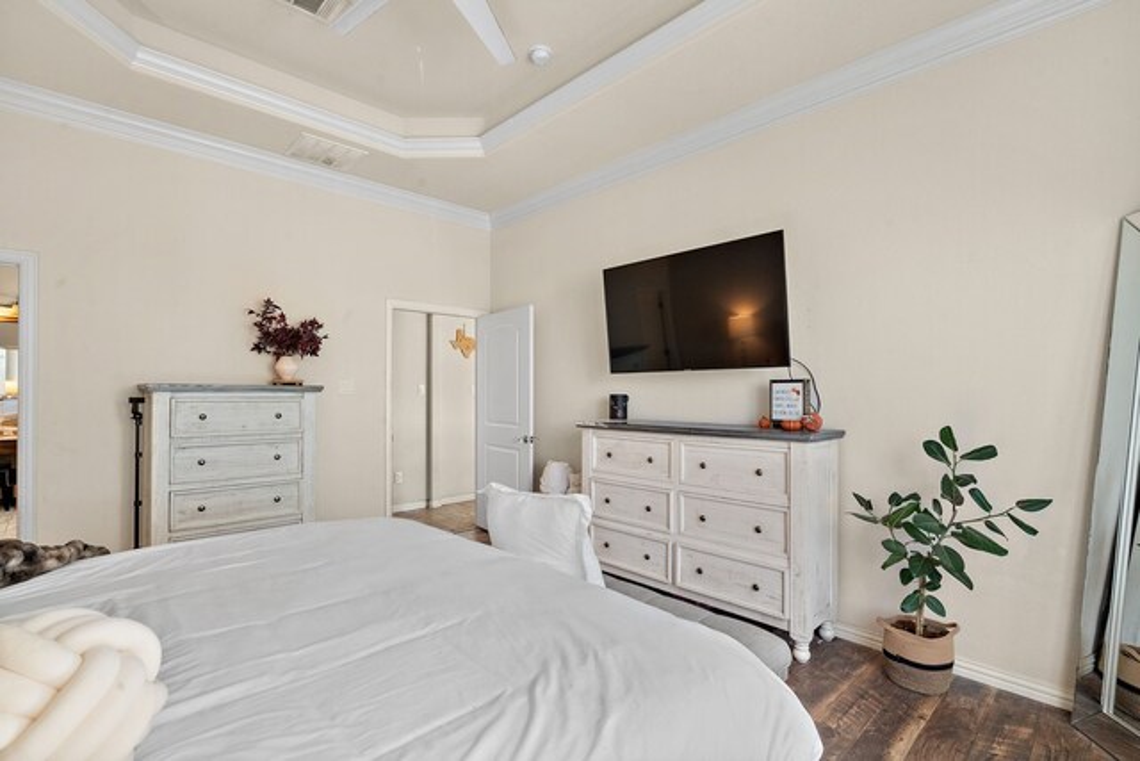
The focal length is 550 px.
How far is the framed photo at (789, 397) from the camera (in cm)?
286.5
